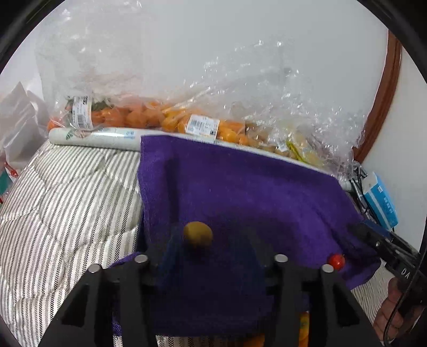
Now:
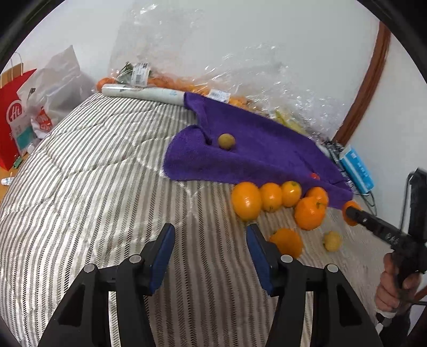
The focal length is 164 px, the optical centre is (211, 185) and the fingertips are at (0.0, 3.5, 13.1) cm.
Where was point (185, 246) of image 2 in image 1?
out of view
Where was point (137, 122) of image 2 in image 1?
[76, 203]
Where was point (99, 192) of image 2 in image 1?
out of view
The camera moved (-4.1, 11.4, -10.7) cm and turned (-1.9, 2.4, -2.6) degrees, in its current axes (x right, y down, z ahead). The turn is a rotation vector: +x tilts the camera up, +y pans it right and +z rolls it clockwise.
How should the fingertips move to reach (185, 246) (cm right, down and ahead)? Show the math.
Same point in image 1: out of view, so can't triangulate
Depth: about 13.1 cm
Right of the camera: about -2.2 cm
Down from the camera: about 5.2 cm
From the fingertips = (right, down, depth) - fingertips = (-2.2, 5.2, 13.1) - (0.0, 3.5, 13.1) = (-2.2, 1.7, 0.0) cm
Between the fingers? maybe
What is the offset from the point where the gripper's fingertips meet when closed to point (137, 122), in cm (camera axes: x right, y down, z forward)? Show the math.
Same point in image 1: (76, 203)
Lens distortion: too large to triangulate
Depth: about 23.9 cm
Right of the camera: about -12.1 cm
Down from the camera: about -10.3 cm
From the fingertips = (right, down, depth) - fingertips = (-12.1, -10.3, 23.9) - (0.0, 3.5, 13.1) = (-12.1, -13.8, 10.8) cm
Between the fingers? no
